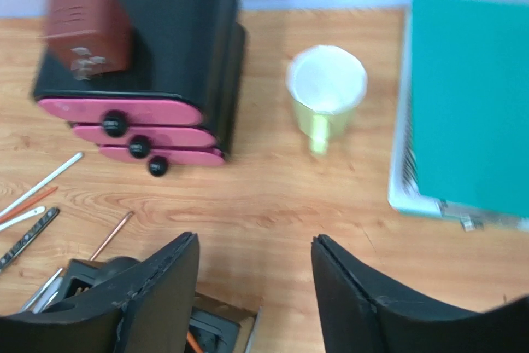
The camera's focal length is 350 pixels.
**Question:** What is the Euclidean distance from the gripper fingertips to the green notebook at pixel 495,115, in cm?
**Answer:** I estimate 41.7cm.

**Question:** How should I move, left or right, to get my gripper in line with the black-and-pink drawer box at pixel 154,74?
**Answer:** The black-and-pink drawer box at pixel 154,74? left.

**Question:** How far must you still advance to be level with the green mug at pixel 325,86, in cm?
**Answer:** 25.8cm from the fingertips.

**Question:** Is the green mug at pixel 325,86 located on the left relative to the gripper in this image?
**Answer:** no

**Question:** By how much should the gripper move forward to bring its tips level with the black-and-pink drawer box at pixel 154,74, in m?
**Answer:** That'd be 0.231m.

